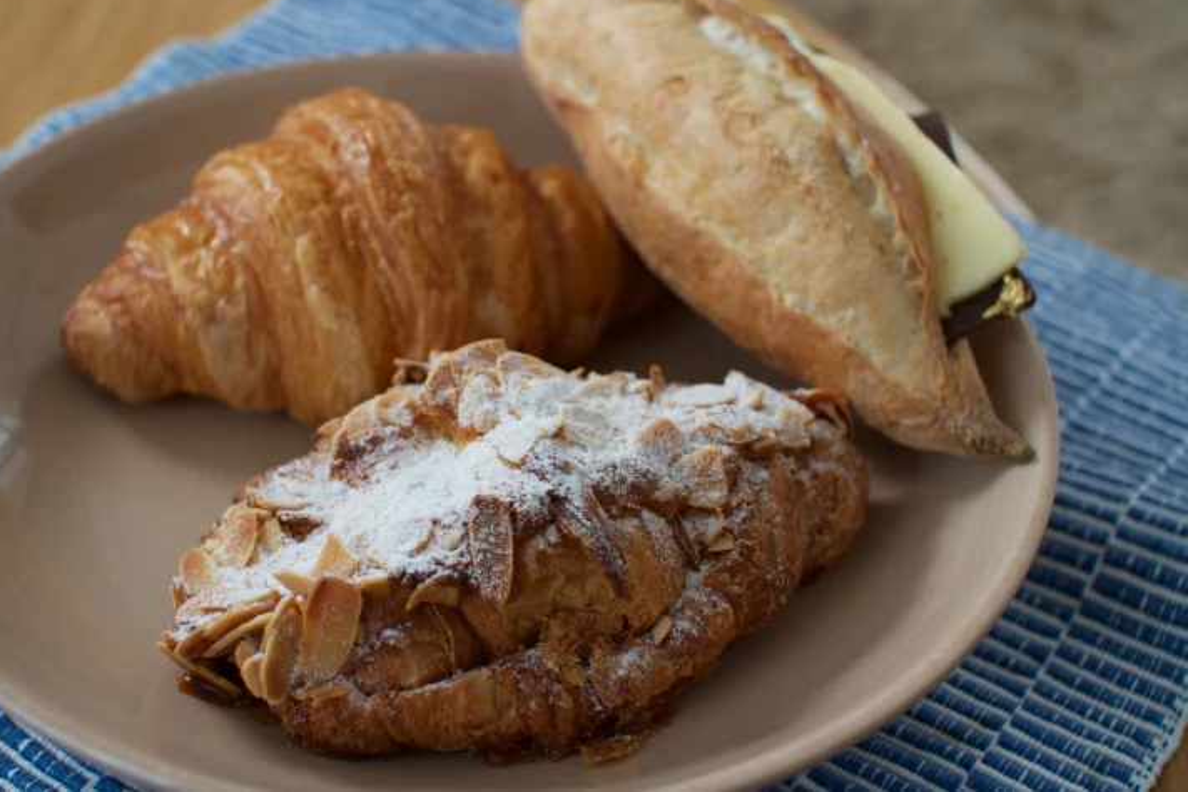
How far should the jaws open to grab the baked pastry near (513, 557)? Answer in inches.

3 inches

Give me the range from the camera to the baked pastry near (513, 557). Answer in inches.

15 inches

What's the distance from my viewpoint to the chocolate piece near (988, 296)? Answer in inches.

17 inches

